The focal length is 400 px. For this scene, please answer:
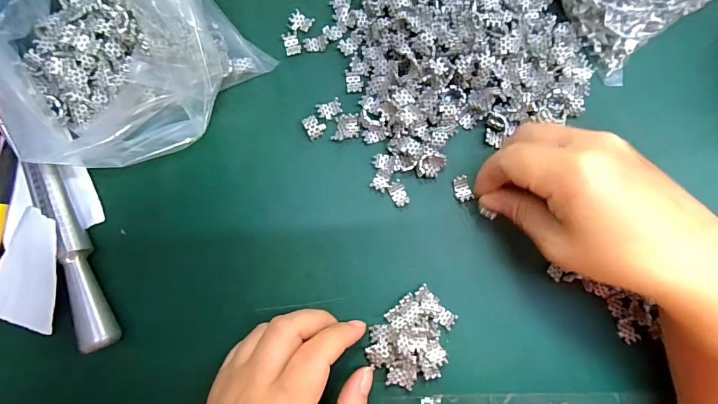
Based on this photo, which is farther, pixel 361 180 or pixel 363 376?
pixel 361 180

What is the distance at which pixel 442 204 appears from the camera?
10.79 inches

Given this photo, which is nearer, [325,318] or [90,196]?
[325,318]

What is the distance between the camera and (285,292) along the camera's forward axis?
0.27 meters

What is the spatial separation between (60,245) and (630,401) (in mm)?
370

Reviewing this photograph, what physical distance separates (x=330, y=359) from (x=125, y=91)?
0.673 feet

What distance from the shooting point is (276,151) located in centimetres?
27.6

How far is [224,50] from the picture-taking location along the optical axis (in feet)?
0.91

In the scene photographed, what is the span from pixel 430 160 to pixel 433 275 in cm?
7.7

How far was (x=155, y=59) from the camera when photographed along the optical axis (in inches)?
9.44

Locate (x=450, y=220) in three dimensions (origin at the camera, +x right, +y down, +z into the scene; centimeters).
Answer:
(6.2, 1.3, 27.3)

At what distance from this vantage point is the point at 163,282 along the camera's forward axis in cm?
26.3

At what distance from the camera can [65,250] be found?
249 mm

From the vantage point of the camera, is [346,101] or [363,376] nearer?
[363,376]

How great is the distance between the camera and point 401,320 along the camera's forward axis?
257 millimetres

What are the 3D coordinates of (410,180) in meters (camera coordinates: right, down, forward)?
(0.035, -0.015, 0.276)

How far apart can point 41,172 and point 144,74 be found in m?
0.10

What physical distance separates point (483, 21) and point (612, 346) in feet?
0.74

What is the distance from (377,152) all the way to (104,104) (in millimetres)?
177

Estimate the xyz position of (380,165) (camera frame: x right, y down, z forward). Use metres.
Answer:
(0.015, -0.025, 0.275)

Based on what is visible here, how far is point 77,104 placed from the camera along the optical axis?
0.26 meters
